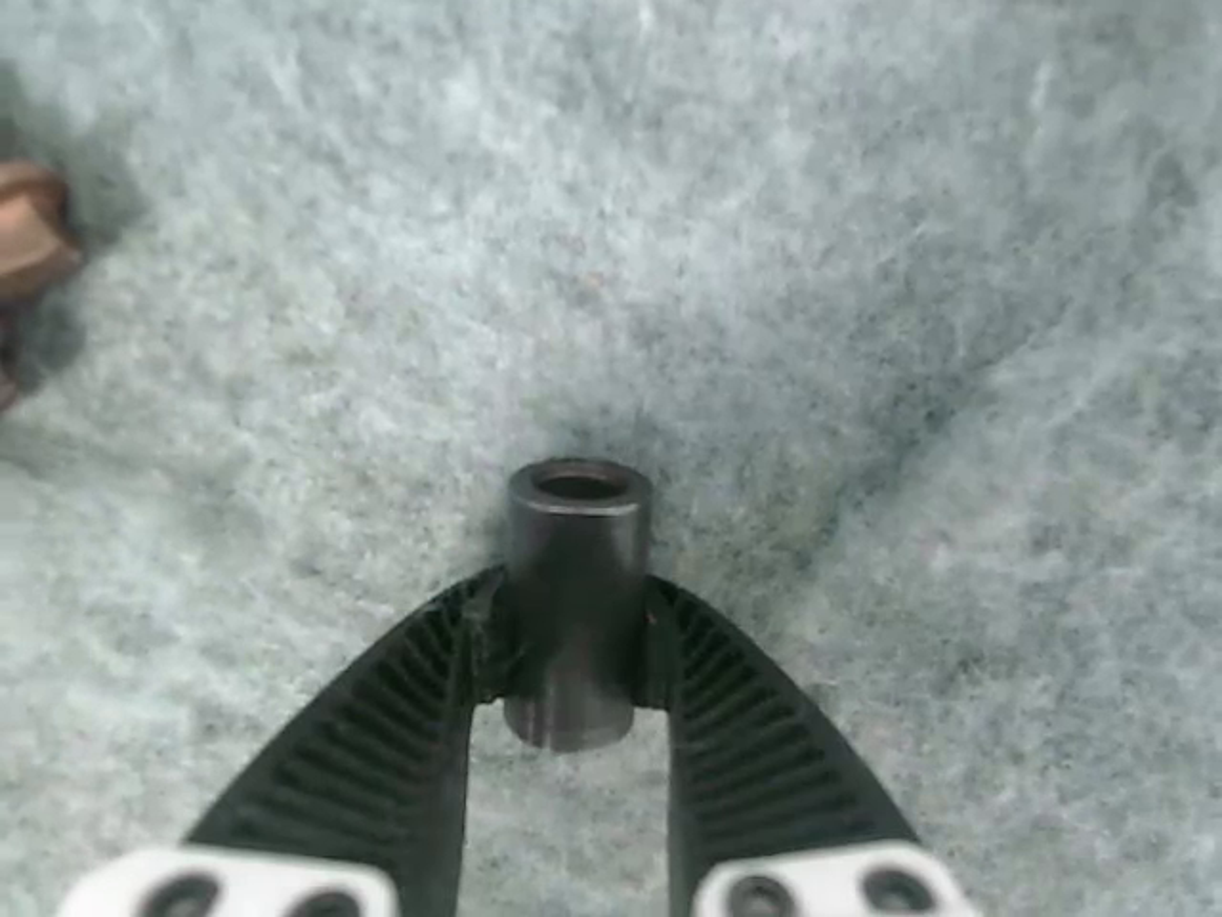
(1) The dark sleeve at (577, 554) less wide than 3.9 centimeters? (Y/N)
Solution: Y
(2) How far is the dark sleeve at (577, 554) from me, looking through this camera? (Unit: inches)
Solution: Roughly 4.0 inches.
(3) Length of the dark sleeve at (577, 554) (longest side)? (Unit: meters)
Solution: Roughly 0.037 meters at its longest.
